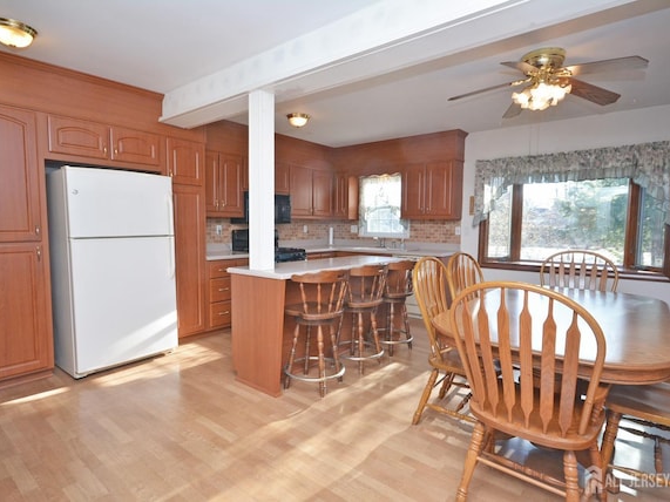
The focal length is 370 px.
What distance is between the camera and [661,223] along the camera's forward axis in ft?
12.4

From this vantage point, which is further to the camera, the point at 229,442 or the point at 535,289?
the point at 229,442

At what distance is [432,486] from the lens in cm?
177

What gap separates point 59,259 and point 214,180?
5.76 ft

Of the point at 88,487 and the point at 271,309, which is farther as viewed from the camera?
the point at 271,309

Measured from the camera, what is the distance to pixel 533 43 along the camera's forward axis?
2389 mm

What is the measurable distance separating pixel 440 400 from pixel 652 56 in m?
2.80

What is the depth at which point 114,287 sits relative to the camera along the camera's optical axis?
10.1 ft

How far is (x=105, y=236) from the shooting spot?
3003mm

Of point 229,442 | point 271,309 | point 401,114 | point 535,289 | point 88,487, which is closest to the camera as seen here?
point 535,289

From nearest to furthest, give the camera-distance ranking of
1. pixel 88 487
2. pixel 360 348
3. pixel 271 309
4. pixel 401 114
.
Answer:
pixel 88 487, pixel 271 309, pixel 360 348, pixel 401 114

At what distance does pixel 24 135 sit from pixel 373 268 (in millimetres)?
2808

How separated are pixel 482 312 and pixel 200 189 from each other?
328cm

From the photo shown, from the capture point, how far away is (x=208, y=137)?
4192 mm

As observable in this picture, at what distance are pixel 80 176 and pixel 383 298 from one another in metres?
2.64

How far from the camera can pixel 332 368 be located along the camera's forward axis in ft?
10.4

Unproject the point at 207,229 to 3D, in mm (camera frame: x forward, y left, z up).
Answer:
(4606, 1577, 268)

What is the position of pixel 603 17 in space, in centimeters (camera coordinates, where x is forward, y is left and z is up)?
(206, -147, 128)

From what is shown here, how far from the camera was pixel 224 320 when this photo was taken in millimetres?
4220

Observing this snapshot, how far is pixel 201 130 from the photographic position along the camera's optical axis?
391 centimetres

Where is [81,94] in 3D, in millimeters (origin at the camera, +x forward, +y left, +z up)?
(3025, 2055, 1270)

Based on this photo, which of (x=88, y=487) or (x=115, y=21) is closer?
(x=88, y=487)

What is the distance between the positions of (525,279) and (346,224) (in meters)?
2.87
